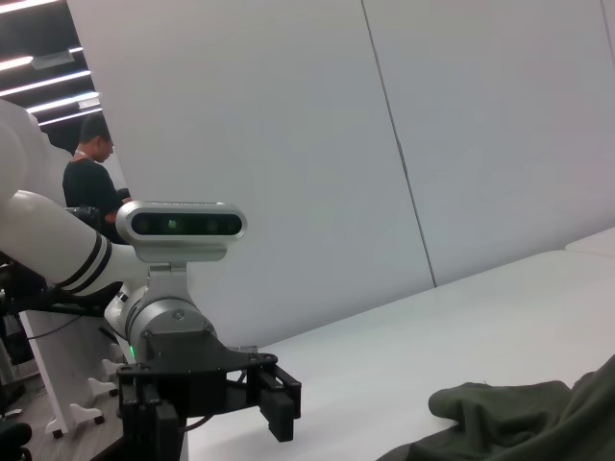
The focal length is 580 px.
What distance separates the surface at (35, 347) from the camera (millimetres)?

roughly 2946 mm

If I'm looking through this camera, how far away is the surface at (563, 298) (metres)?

roughly 0.700 m

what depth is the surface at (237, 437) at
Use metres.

roughly 0.572 m

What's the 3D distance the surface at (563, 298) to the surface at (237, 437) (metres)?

roughly 0.412 m

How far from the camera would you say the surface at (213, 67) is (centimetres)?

roughly 83.8 cm

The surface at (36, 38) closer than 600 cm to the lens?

yes

